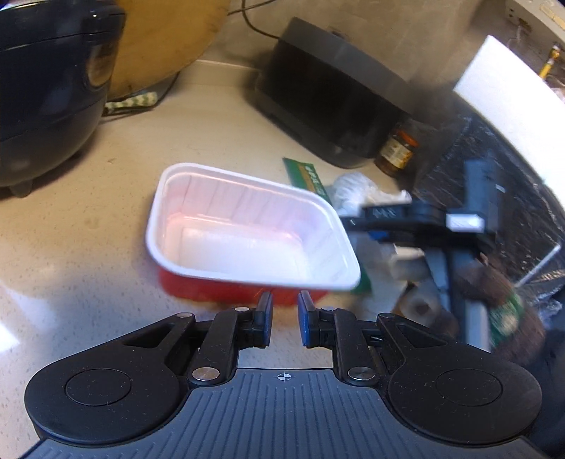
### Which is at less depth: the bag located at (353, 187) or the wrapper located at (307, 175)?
The bag.

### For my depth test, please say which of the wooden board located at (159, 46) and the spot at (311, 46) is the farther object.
The spot at (311, 46).

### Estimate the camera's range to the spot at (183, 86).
Approx. 49.0cm.

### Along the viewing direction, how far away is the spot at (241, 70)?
Approx. 58.4cm.

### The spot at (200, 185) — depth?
Approx. 23.9cm.

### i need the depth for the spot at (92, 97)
Approx. 17.0cm.

